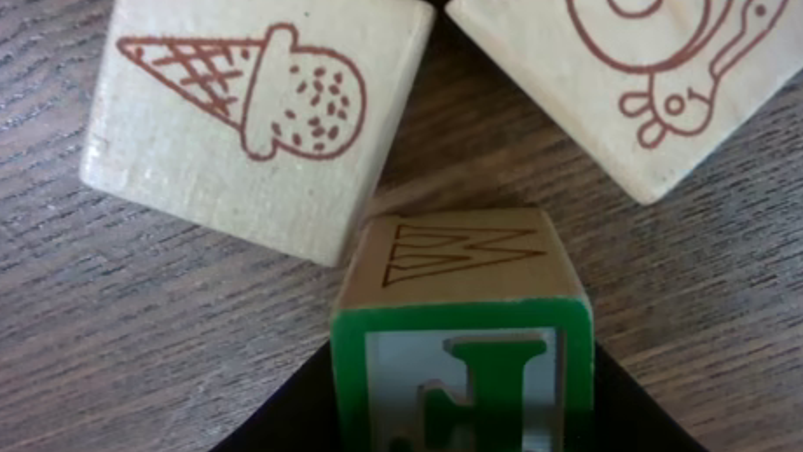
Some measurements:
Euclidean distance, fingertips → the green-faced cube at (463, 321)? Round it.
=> 3cm.
